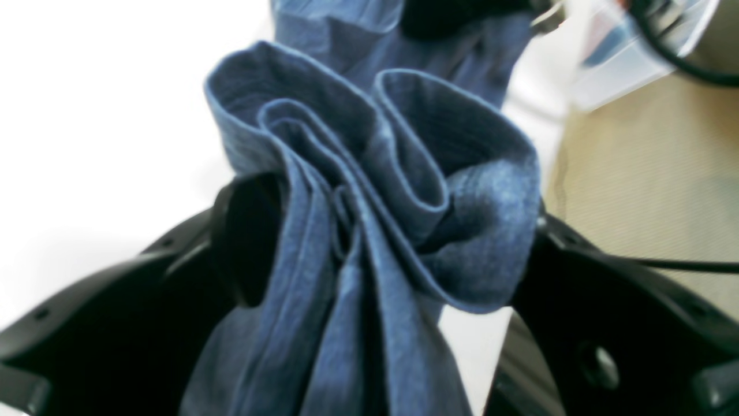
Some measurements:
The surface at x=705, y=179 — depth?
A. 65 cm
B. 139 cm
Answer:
B.
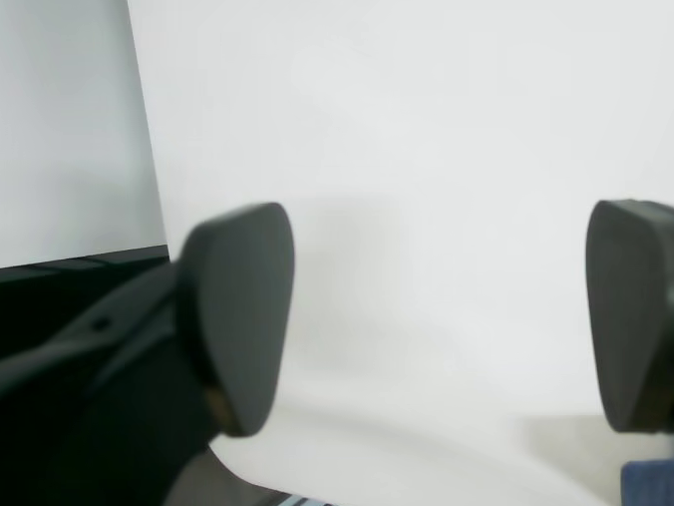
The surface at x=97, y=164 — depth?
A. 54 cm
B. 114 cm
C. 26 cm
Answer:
A.
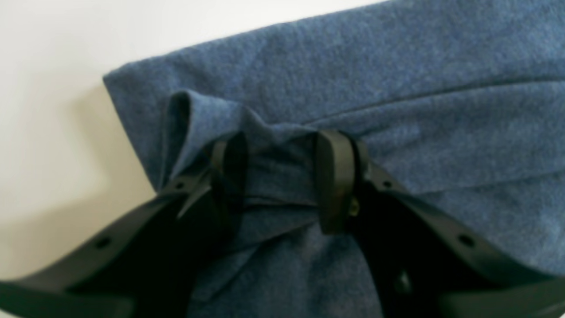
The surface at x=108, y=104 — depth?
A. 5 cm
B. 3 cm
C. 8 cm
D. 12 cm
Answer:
D.
